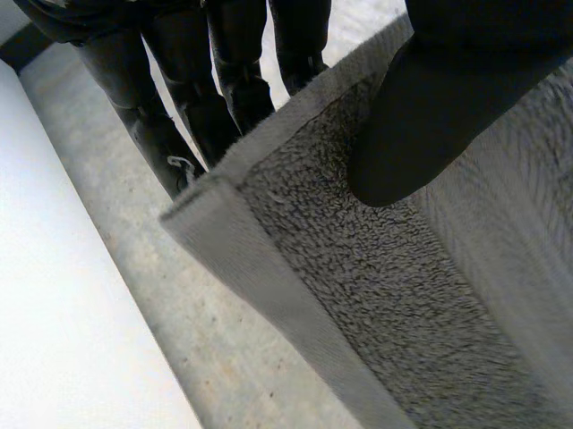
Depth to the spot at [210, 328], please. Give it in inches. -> About 23.5 inches from the camera.
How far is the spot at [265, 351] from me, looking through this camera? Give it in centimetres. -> Maybe 56.1 centimetres.
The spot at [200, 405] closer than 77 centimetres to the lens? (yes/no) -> yes
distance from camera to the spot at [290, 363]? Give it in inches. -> Maybe 21.5 inches.
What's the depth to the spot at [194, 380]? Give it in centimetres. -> It's about 58.0 centimetres away.
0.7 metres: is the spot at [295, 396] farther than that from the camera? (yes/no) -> no
